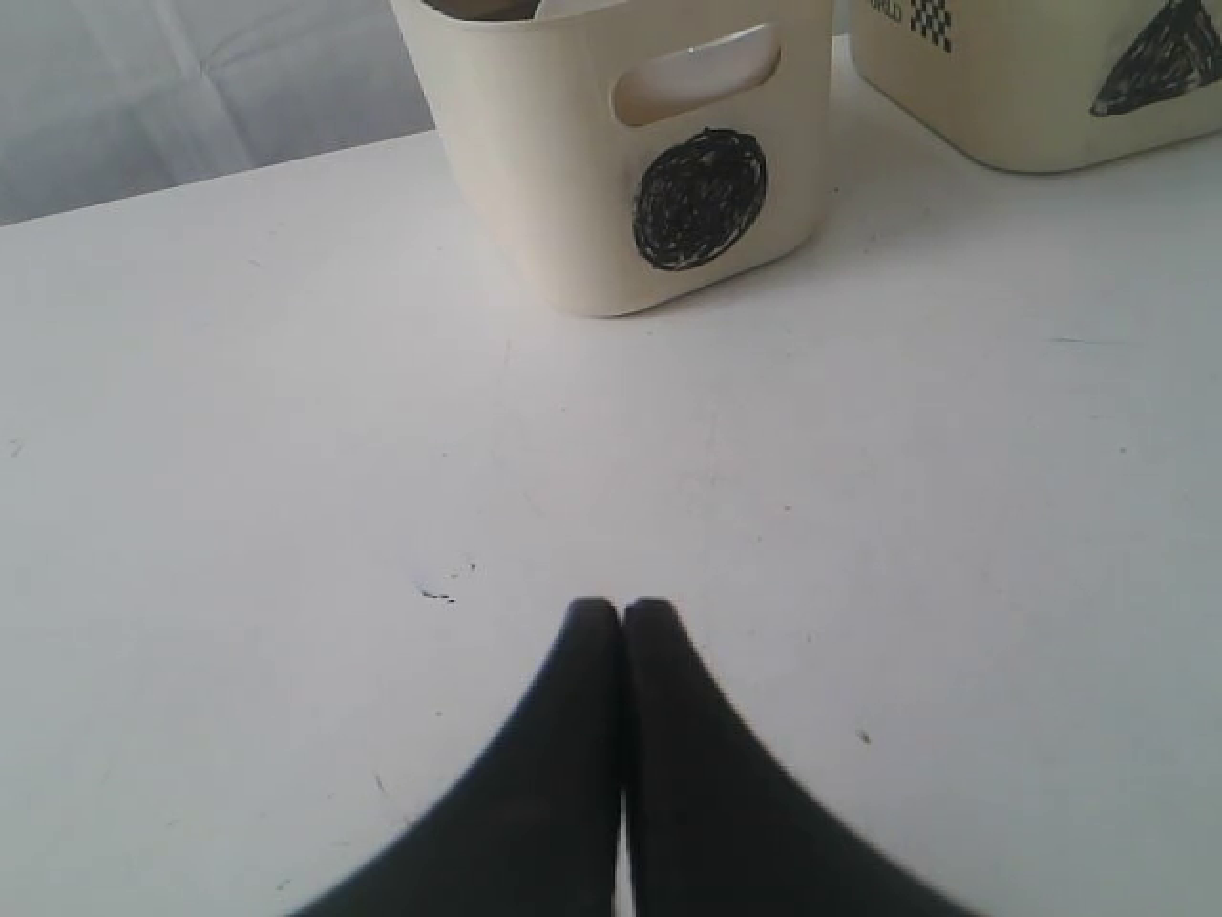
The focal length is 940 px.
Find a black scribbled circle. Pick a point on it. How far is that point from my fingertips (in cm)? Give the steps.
Where the fingertips would meet: pixel (620, 666), depth ~ 12.0 cm
Black scribbled circle: pixel (701, 191), depth ~ 42.9 cm
Ahead = object depth - fingertip depth = 42.9 - 12.0 = 30.9 cm
Right of the fingertips ~ 4.1 cm
Down from the fingertips ~ -13.4 cm
Straight-line distance = sqrt(ahead**2 + right**2 + down**2) = sqrt(30.9**2 + 4.1**2 + (-13.4)**2) = 33.9 cm
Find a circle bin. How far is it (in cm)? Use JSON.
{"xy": [625, 199], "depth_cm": 41.7}
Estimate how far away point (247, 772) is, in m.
0.296
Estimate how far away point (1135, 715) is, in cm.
26.2
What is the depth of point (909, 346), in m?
0.413
